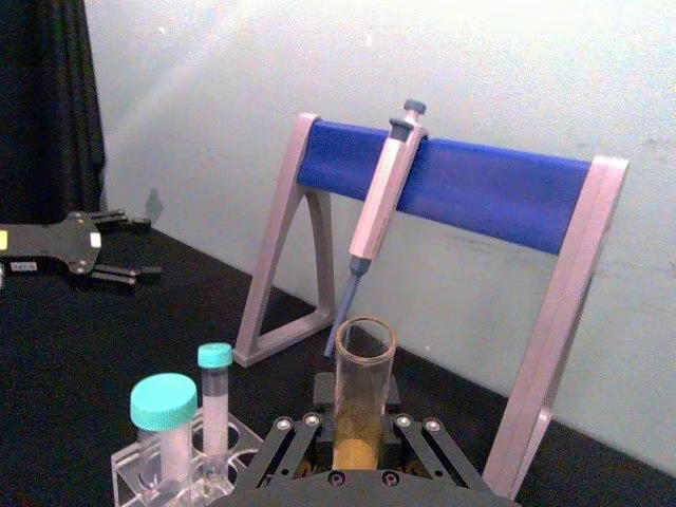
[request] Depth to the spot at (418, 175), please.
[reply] 352 millimeters
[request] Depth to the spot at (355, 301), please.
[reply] 570 millimeters
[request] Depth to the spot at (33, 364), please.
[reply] 429 millimeters
